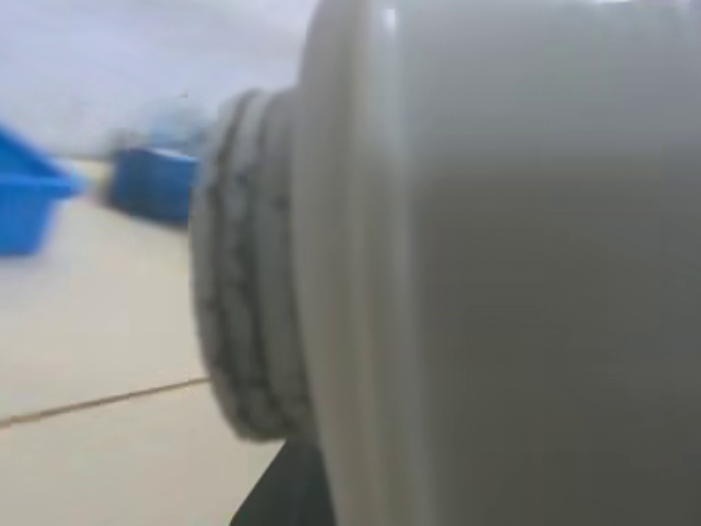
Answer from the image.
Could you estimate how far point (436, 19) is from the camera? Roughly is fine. Roughly 5 centimetres from the viewpoint.
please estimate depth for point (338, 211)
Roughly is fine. About 5 centimetres.
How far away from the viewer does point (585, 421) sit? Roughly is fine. Close to 5 centimetres.
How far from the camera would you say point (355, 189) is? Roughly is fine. 5 centimetres from the camera.
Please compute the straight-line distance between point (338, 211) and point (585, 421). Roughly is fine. ~2 centimetres
